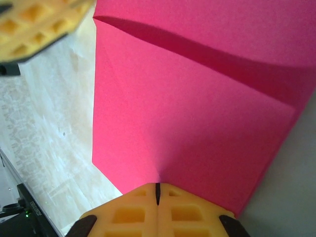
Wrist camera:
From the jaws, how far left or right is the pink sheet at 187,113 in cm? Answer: Right: 1.0 cm
